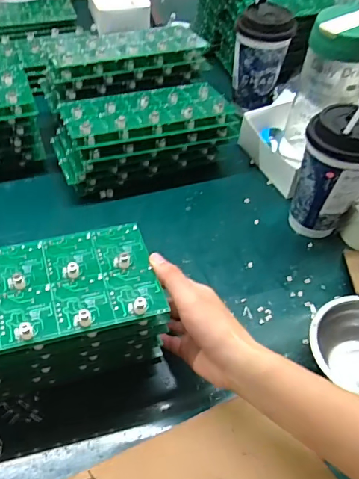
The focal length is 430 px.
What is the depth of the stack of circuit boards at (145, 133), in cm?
62.2
